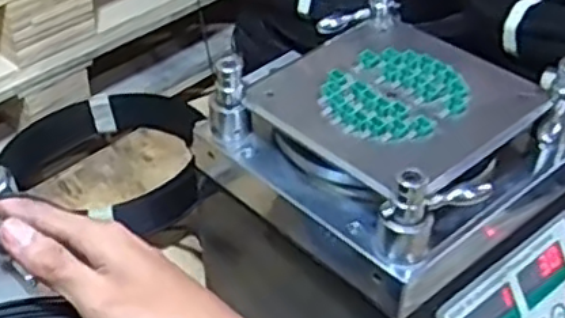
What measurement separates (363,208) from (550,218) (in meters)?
0.176

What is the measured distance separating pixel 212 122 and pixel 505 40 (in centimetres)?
28.8

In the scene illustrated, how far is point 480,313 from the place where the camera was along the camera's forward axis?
616 mm

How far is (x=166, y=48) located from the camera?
127.1cm

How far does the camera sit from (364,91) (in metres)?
0.624

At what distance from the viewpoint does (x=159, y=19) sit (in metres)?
1.094

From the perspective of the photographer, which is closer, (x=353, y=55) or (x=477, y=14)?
(x=353, y=55)

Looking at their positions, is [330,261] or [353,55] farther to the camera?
[353,55]

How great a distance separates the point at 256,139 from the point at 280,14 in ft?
1.199

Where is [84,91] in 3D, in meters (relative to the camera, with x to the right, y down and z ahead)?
(-0.262, -0.090, 1.043)

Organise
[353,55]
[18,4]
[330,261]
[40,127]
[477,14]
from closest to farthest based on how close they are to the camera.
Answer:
[330,261]
[353,55]
[477,14]
[18,4]
[40,127]

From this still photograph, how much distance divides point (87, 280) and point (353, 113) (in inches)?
10.75

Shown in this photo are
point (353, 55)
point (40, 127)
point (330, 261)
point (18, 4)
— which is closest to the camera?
point (330, 261)

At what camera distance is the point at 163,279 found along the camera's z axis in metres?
0.416

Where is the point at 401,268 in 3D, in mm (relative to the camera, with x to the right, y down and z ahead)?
(78, 73, 559)

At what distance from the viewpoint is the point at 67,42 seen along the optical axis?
1.023 m

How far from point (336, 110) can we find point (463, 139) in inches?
3.61

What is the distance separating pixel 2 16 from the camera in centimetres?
96.5

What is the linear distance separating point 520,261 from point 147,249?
331 millimetres

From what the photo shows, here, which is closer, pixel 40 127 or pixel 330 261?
pixel 330 261

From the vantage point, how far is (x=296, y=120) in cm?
61.1

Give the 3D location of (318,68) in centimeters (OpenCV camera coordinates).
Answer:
(2.7, -7.2, 65.5)

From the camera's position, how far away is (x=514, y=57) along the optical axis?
0.763m
